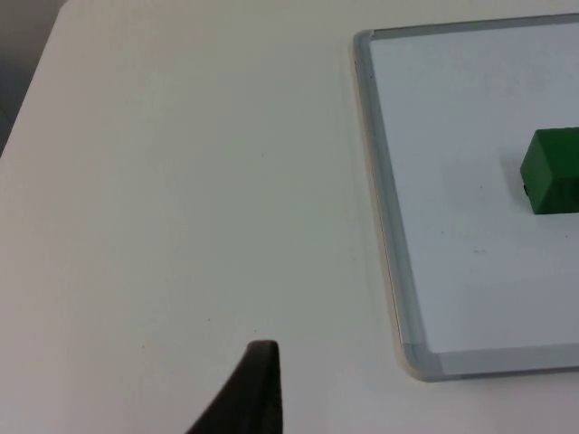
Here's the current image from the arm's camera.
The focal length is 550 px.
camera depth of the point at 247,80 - 0.57 metres
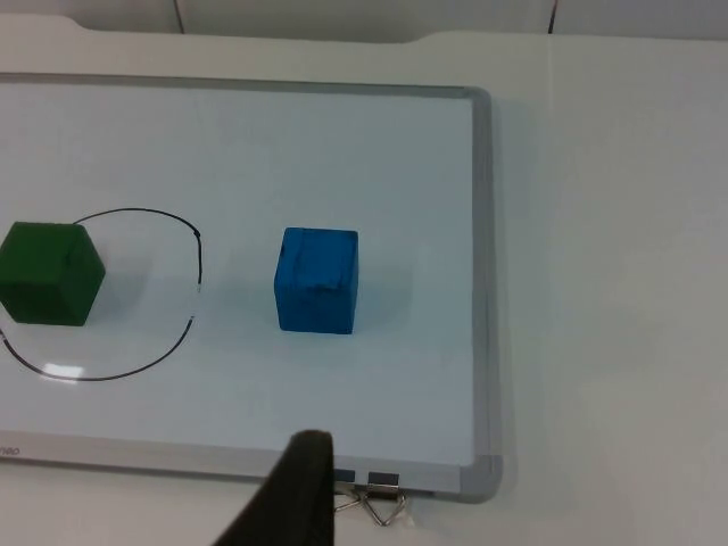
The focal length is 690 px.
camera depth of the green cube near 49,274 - 0.44 metres
